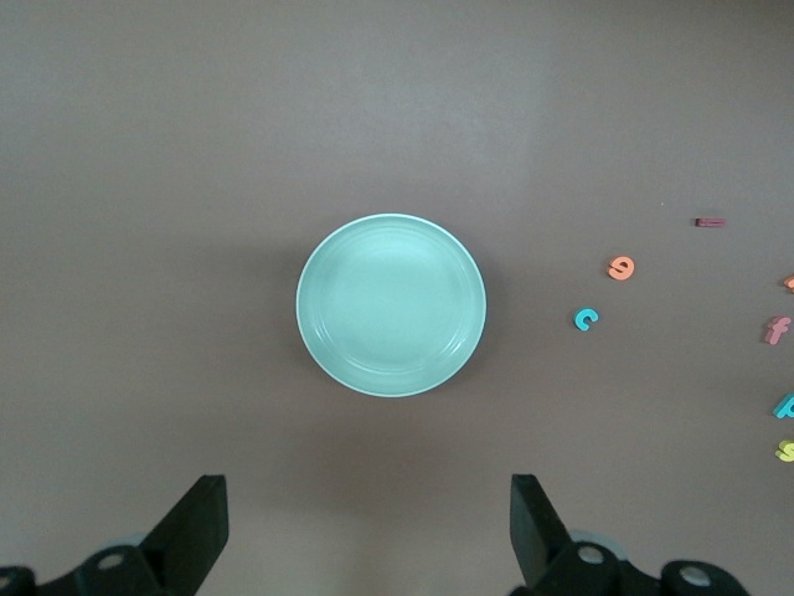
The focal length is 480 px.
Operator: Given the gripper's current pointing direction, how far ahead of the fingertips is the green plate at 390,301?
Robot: I'd say 359 mm.
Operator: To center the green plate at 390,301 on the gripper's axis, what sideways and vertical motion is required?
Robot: Go 2 mm to the left and 33 mm up.
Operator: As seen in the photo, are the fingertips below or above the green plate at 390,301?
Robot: In the photo, the fingertips are below the green plate at 390,301.
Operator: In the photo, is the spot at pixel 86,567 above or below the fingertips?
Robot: The spot at pixel 86,567 appears below the fingertips in the photo.
